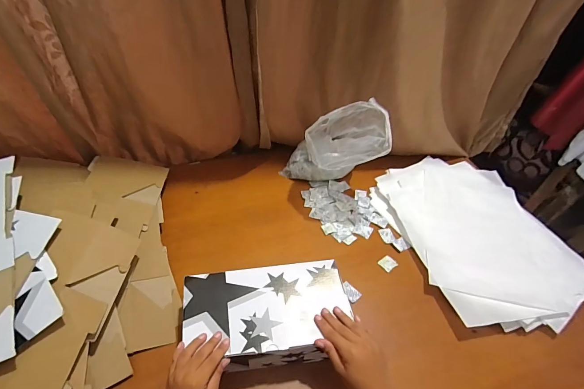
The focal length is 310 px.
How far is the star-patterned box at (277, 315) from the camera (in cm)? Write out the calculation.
Opposite edges: (181, 327), (351, 307)
Real size ≈ 30.4 cm
Size in pixels = √((351 - 181)² + (327 - 307)²) = 171 px
Depth = focal length × real size / size in pixels = 310 × 30.4 / 171 = 55.1 cm
